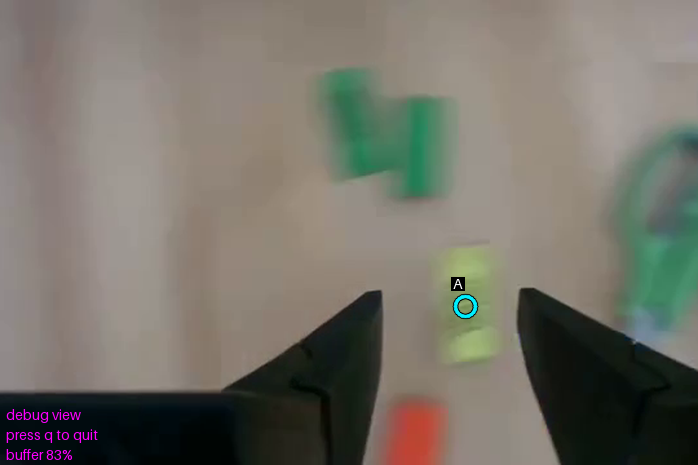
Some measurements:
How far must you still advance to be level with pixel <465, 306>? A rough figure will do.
7 cm.

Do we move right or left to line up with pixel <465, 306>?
Right, judging by the image.

